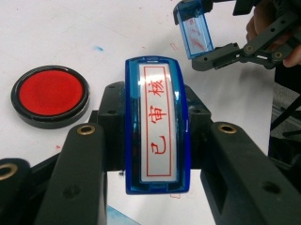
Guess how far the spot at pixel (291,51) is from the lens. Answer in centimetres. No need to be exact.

17 cm

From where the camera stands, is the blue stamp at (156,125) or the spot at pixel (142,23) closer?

The blue stamp at (156,125)

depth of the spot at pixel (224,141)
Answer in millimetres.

73 mm

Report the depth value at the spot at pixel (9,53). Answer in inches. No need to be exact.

8 in

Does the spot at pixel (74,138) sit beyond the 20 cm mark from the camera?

No

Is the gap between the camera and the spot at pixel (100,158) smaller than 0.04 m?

No

